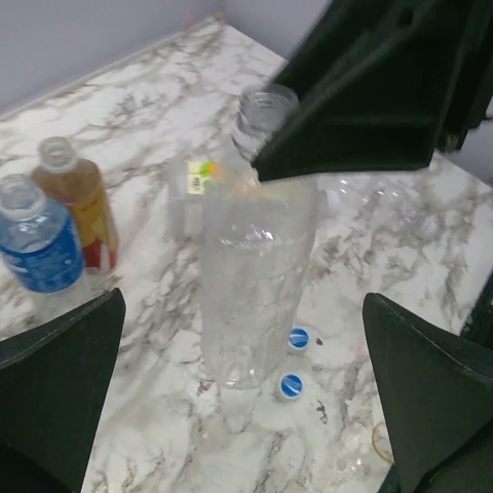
Gripper fingertips — closer to the blue-labelled bottle at x=33, y=226 or the squarish bottle at x=259, y=225? the squarish bottle
